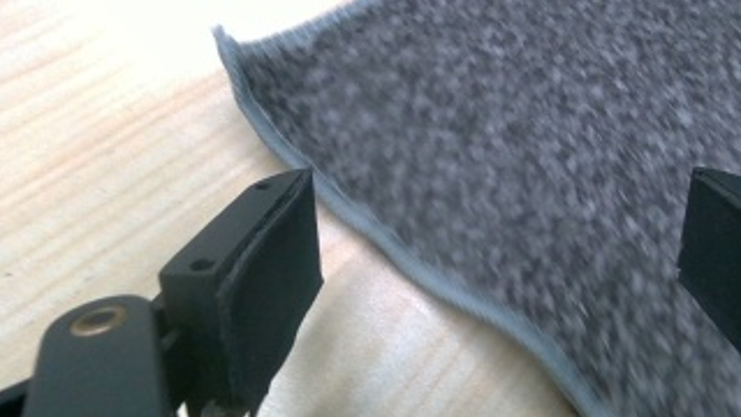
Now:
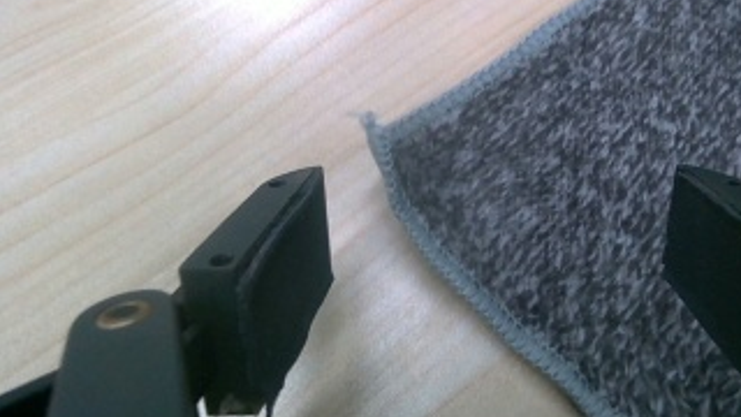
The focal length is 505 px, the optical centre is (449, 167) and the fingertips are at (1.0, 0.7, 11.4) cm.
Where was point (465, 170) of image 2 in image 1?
[316, 84]
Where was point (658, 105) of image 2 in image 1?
[492, 34]
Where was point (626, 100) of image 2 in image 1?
[463, 30]
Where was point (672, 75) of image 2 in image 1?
[506, 11]
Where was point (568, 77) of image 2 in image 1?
[415, 13]
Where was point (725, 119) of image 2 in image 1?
[548, 45]
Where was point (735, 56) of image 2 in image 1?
out of view
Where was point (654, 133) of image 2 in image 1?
[485, 56]
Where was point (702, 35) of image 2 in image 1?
out of view
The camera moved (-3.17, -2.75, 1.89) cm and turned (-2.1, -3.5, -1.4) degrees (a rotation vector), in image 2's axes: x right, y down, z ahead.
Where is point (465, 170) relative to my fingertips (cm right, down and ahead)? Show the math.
Match in image 1: (316, 84)
Lens distortion: small
With the camera's turn undone = (316, 84) rotated by (2.1, 3.5, 1.4) degrees = (350, 63)
Parallax in x = 350 - 465 = -115 px
Pixels from centre = 350 - 449 = -99 px
Depth = (focal length * move right - pixels from centre * move ahead) / parallax = (505 * (-3.17) - (-99) * 1.89) / (-115) = (-1600.85 - (-187.11)) / (-115) = -1413.74 / (-115) = 12.3 cm
Right of the camera = (x - centre x) * depth / focal length = (465 - 449) * 12.3 / 505 = 0.4 cm
Down from the camera = (y - centre y) * depth / focal length = (170 - 167) * 12.3 / 505 = 0.1 cm
Offset = (right, down, depth) - fingertips = (0.4, 0.1, 12.3) - (1.0, 0.7, 11.4) = (-0.6, -0.6, 0.9) cm
Between the fingers? maybe
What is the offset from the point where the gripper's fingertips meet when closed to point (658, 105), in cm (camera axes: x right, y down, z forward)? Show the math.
Match in image 1: (492, 34)
Lens distortion: small
With the camera's turn undone = (492, 34) rotated by (2.1, 3.5, 1.4) degrees = (527, 14)
Parallax in x = 527 - 658 = -131 px
Pixels from centre = 527 - 449 = 78 px
Depth = (focal length * move right - pixels from centre * move ahead) / parallax = (505 * (-3.17) - 78 * 1.89) / (-131) = (-1600.85 - 147.42) / (-131) = -1748.27 / (-131) = 13.3 cm
Right of the camera = (x - centre x) * depth / focal length = (658 - 449) * 13.3 / 505 = 5.5 cm
Down from the camera = (y - centre y) * depth / focal length = (105 - 167) * 13.3 / 505 = -1.6 cm
Offset = (right, down, depth) - fingertips = (5.5, -1.6, 13.3) - (1.0, 0.7, 11.4) = (4.5, -2.3, 1.9) cm
Between the fingers? no
